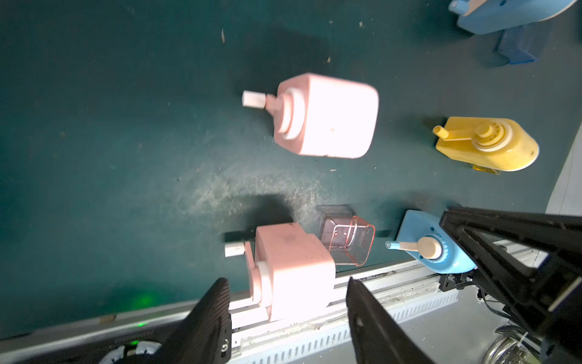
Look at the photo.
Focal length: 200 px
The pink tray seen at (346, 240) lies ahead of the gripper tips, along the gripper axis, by 15cm.
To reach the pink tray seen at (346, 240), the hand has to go right.
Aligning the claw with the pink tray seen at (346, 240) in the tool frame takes 8cm to the right and 11cm down.
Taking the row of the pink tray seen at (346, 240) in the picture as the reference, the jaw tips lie below it.
